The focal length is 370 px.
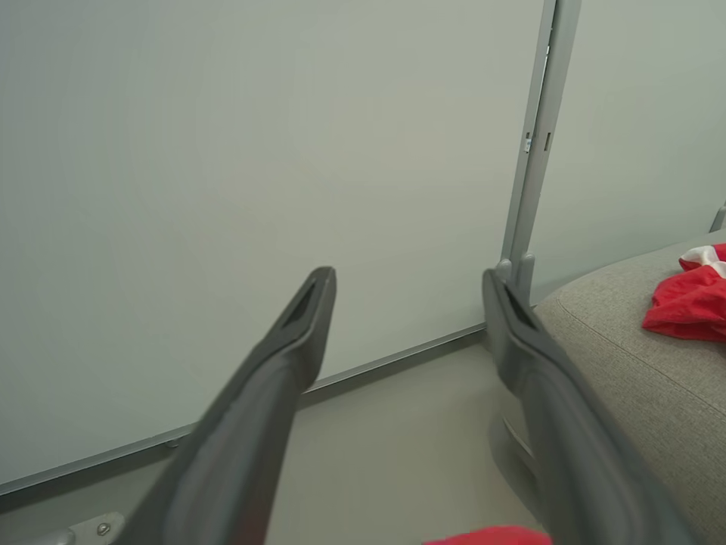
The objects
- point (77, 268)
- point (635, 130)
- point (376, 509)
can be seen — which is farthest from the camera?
point (635, 130)

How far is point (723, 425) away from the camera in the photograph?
0.296 metres

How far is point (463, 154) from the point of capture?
23.46 inches

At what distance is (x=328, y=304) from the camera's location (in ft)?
0.314

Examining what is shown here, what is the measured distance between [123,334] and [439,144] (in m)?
0.521

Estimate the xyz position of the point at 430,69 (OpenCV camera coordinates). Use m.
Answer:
(0.097, -0.291, 0.506)

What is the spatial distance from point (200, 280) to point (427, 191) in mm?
365

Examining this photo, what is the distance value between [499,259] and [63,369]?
729 mm

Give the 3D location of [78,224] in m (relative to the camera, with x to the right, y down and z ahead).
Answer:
(-0.313, -0.053, 0.424)

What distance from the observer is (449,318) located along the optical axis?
2.506 feet

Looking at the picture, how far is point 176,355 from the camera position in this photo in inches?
21.47

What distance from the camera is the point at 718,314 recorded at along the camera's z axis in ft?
1.066

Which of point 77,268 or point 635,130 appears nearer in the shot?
point 77,268

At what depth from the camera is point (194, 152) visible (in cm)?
43.8

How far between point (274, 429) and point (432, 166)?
1.858 ft

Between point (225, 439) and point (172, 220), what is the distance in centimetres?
45.9

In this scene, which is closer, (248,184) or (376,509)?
(248,184)

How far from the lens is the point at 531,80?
588 mm

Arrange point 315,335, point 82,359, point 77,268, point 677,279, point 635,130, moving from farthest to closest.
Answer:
point 635,130
point 82,359
point 77,268
point 677,279
point 315,335

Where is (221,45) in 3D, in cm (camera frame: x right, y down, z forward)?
(-15.2, -24.6, 39.8)

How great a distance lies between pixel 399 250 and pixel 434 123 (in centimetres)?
21.2

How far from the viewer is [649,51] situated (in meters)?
0.655

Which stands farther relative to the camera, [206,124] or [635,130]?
[635,130]
